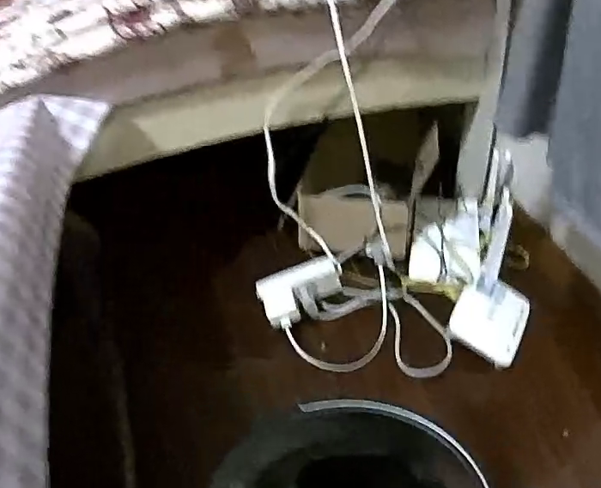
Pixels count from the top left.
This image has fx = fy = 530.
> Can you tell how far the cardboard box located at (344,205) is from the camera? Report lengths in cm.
90.0 cm
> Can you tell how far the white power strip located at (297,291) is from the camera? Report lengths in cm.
83.0 cm
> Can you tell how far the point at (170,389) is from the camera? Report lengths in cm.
75.5 cm
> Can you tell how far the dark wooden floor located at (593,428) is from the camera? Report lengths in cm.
64.9 cm
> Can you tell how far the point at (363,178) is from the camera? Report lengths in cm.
106.7 cm
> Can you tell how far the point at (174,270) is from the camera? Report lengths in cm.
96.6 cm
